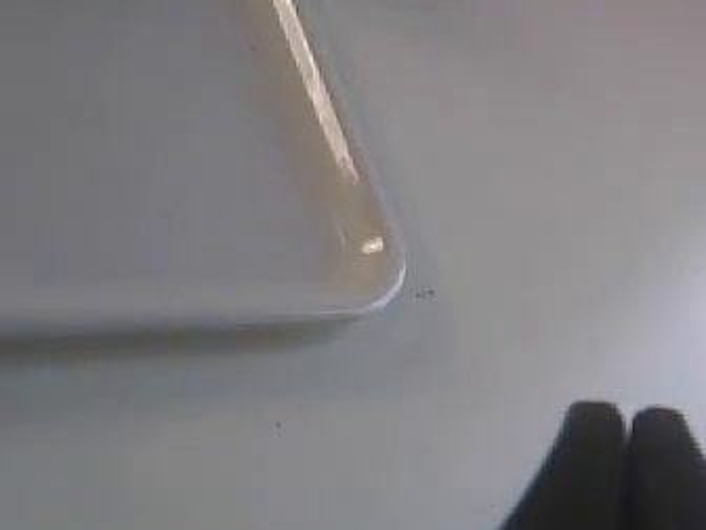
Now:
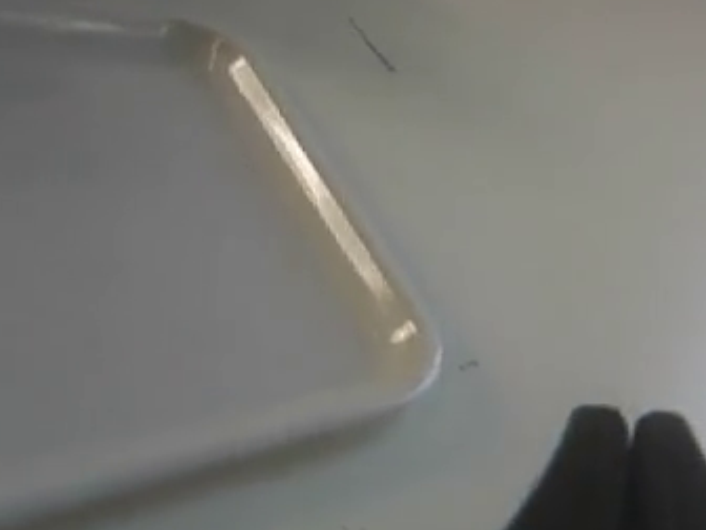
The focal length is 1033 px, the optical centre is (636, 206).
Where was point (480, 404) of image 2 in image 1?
[431, 332]
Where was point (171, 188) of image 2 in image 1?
[170, 48]
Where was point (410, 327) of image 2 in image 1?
[379, 241]
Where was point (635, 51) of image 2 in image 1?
[639, 26]
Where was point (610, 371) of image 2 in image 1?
[558, 329]
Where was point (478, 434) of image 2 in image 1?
[423, 360]
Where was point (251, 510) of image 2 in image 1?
[194, 382]
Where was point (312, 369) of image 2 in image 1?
[276, 259]
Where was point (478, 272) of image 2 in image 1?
[451, 204]
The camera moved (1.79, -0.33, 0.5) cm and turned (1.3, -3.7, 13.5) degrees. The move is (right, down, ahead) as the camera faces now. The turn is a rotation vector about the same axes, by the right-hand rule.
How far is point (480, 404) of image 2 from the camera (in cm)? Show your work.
Same point in image 1: (431, 332)
Lens distortion: small
Corrected for the turn = (431, 332) rotated by (-1.3, 3.7, -13.5) degrees = (536, 391)
Shift in x = 536 - 480 = 56 px
Pixels from centre = 536 - 636 = -100 px
Depth = (focal length · move right - pixels from centre · move ahead) / shift = (1033 · 1.79 - (-100) · 0.5) / 56 = (1849.07 - (-50)) / 56 = 1899.07 / 56 = 33.9 cm
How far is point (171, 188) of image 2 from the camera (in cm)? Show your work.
Same point in image 1: (170, 48)
Lens distortion: small
Corrected for the turn = (170, 48) rotated by (-1.3, 3.7, -13.5) degrees = (228, 178)
Shift in x = 228 - 171 = 57 px
Pixels from centre = 228 - 636 = -408 px
Depth = (focal length · move right - pixels from centre · move ahead) / shift = (1033 · 1.79 - (-408) · 0.5) / 57 = (1849.07 - (-204)) / 57 = 2053.07 / 57 = 36.0 cm
